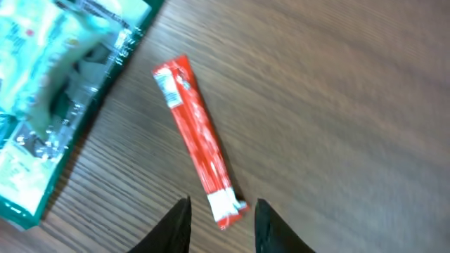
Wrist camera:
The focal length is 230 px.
Prompt: Which direction along the image's vertical axis must the gripper shift to point at the long red stick packet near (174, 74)? Answer in JSON.
Response: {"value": "up"}

Prompt: If the hand keeps moving straight where it points, how far until the fingertips are level with the long red stick packet (m)? Answer in JSON.
Response: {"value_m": 0.127}

Prompt: For the long red stick packet, what's the left/right correction for the gripper (m)? Answer in JSON. Count left as positive.
Response: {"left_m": 0.043}

